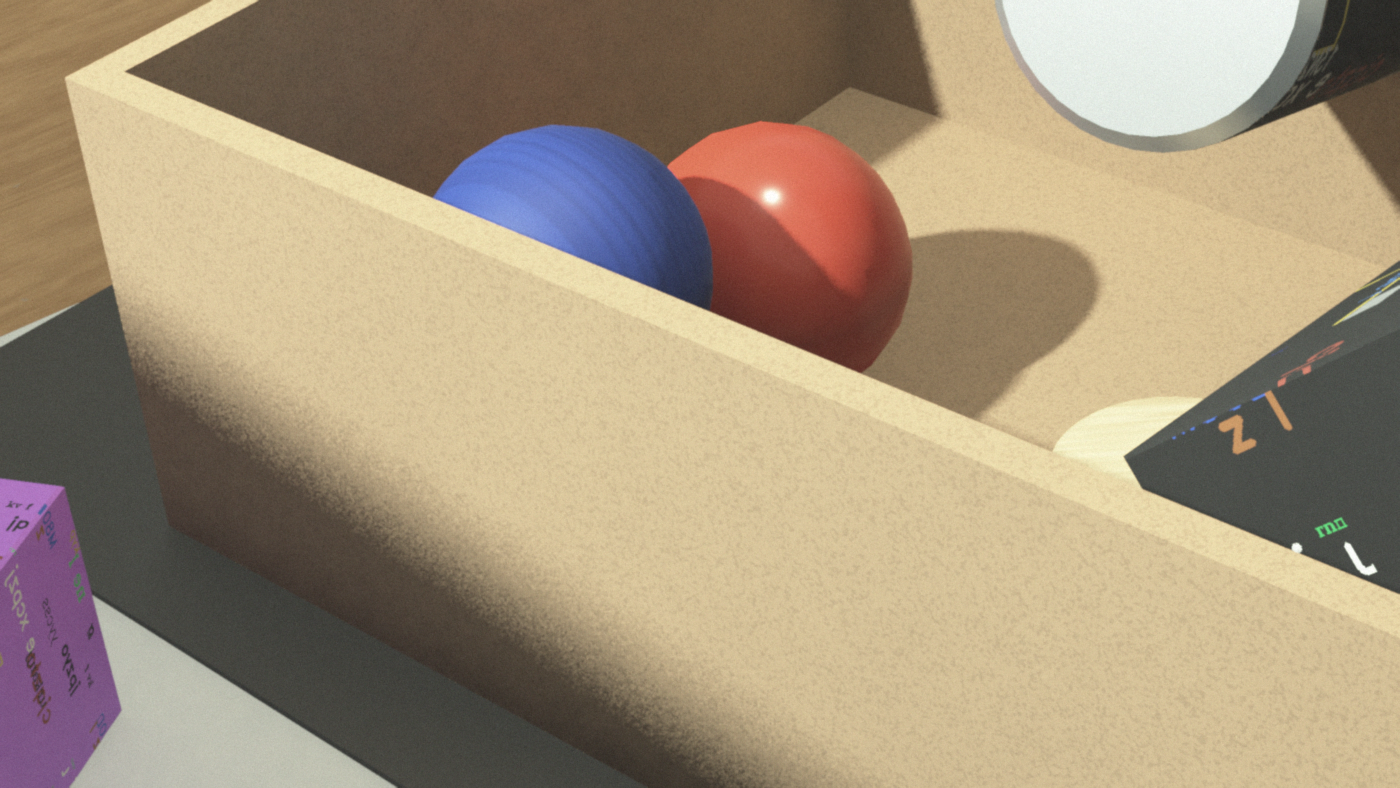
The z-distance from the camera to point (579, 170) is 57.8 centimetres.
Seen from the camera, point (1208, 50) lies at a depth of 54.6 centimetres.
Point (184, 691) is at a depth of 59.7 centimetres.
